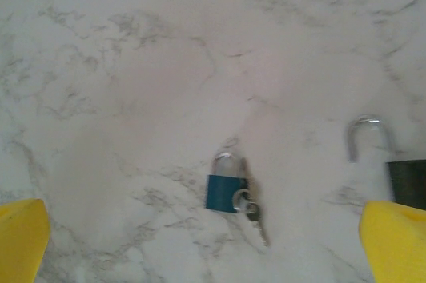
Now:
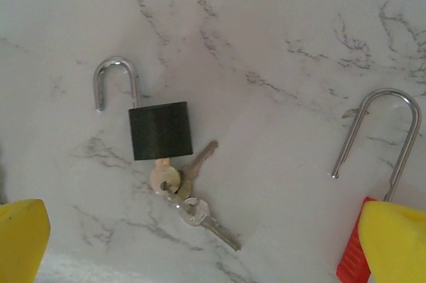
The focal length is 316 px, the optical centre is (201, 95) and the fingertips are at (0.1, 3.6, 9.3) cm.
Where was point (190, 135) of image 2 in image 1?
out of view
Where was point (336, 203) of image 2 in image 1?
out of view
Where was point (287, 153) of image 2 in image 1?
out of view
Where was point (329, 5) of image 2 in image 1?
out of view
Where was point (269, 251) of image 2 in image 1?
out of view
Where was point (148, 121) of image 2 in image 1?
[409, 175]
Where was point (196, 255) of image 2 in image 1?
out of view
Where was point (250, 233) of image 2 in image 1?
out of view
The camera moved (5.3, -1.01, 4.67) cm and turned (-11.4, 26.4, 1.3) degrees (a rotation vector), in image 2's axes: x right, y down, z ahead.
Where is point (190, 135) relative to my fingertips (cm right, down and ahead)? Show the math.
Same point in image 1: out of view, so can't triangulate
Estimated depth: about 16.8 cm
Right of the camera = (x - centre x) * depth / focal length = (190 - 201) * 16.8 / 316 = -0.6 cm
Down from the camera = (y - centre y) * depth / focal length = (135 - 95) * 16.8 / 316 = 2.1 cm
From the fingertips = (right, down, depth) - fingertips = (-0.6, 2.1, 16.8) - (0.1, 3.6, 9.3) = (-0.7, -1.5, 7.5) cm
Between the fingers? no
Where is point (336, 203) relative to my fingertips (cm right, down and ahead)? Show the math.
Same point in image 1: out of view, so can't triangulate
Estimated depth: about 17.0 cm
Right of the camera = (x - centre x) * depth / focal length = (336 - 201) * 17.0 / 316 = 7.3 cm
Down from the camera = (y - centre y) * depth / focal length = (203 - 95) * 17.0 / 316 = 5.8 cm
From the fingertips = (right, down, depth) - fingertips = (7.3, 5.8, 17.0) - (0.1, 3.6, 9.3) = (7.2, 2.2, 7.7) cm
Between the fingers? no
